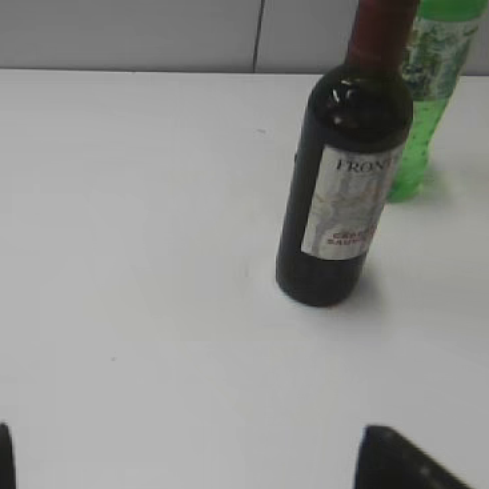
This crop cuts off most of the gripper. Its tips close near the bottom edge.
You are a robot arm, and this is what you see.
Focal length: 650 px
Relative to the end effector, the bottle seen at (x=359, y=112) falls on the right.
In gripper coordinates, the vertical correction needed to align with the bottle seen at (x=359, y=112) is 44 mm up.
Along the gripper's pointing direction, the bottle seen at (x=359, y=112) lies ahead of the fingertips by 261 mm.
